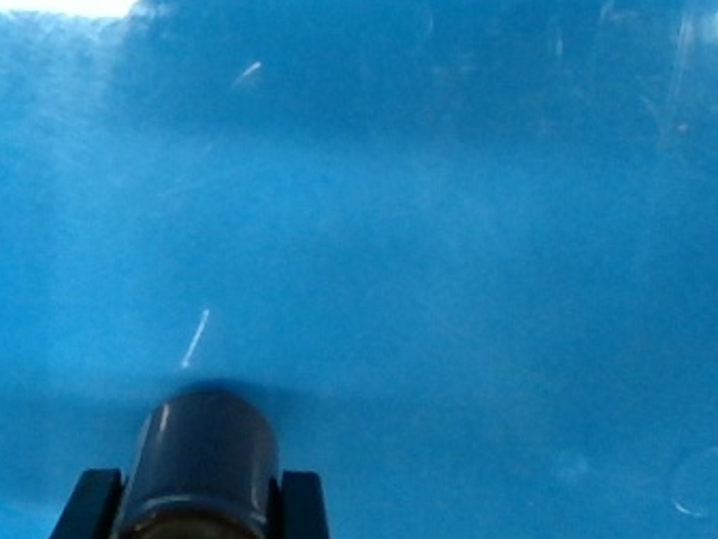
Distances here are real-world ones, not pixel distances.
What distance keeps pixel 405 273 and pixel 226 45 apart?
0.189 ft

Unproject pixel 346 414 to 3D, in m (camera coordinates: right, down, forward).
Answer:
(-0.003, 0.031, 0.179)

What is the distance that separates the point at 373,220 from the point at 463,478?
0.200 feet

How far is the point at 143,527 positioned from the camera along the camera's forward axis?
0.423 ft

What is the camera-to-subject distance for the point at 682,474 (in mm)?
188

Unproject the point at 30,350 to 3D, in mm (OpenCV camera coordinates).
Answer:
(-70, 17, 169)

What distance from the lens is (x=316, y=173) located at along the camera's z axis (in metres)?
0.163

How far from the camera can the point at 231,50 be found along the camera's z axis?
0.155 m

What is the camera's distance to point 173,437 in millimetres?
154

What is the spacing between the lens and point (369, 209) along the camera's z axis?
0.166 meters

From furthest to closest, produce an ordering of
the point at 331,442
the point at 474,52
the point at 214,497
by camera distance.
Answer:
the point at 331,442 > the point at 474,52 > the point at 214,497

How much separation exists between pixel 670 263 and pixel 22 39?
0.444 ft

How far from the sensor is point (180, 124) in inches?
6.24

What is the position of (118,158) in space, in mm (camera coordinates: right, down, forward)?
(-48, -22, 159)

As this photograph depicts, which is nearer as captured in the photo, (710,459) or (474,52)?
(474,52)

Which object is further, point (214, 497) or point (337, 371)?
point (337, 371)

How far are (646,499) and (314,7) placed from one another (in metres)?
0.126

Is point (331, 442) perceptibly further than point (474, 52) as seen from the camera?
Yes

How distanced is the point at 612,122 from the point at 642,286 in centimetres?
3.4

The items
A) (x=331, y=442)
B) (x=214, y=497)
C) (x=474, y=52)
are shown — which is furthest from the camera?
(x=331, y=442)

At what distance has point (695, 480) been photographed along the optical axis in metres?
0.189

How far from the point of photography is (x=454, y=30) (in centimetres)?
15.7

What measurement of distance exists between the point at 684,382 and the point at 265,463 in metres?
0.089
